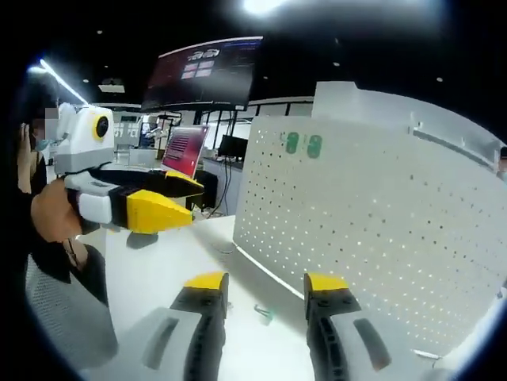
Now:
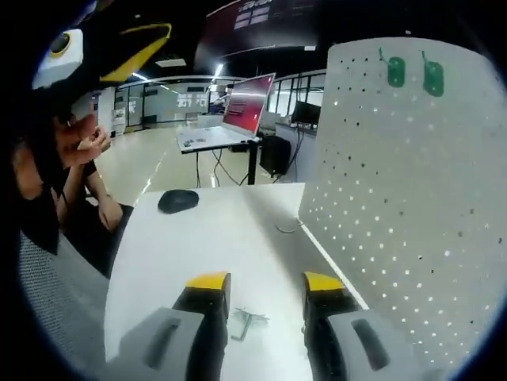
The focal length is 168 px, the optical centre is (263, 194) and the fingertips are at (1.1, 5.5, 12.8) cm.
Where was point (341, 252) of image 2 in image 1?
[267, 259]
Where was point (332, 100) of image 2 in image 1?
[251, 159]
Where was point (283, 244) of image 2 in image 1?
[226, 260]
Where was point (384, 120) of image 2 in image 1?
[283, 174]
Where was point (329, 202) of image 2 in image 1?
[253, 227]
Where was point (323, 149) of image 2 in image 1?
[246, 191]
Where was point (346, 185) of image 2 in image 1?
[262, 215]
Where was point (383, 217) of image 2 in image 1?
[288, 232]
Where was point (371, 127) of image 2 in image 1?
[275, 178]
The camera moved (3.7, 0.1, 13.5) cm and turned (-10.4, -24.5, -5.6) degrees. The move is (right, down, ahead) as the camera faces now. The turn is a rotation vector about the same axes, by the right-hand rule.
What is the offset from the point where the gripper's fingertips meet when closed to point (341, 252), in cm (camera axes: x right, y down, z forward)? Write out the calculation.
Match in image 1: (267, 259)
Lens distortion: too large to triangulate
Depth by eye ~ 23.8 cm
Right of the camera ~ 12.6 cm
Down from the camera ~ 9.3 cm
Offset = (right, down, depth) - fingertips = (12.6, 9.3, 23.8) - (1.1, 5.5, 12.8) = (11.5, 3.8, 11.0) cm
Would the fingertips close on that exact spot? no
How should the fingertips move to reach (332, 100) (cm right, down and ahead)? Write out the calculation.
Match in image 1: (251, 159)
Lens distortion: too large to triangulate
Depth by eye ~ 22.5 cm
Right of the camera ~ 11.2 cm
Down from the camera ~ -15.4 cm
Offset = (right, down, depth) - fingertips = (11.2, -15.4, 22.5) - (1.1, 5.5, 12.8) = (10.1, -20.9, 9.7) cm
Would the fingertips close on that exact spot? no
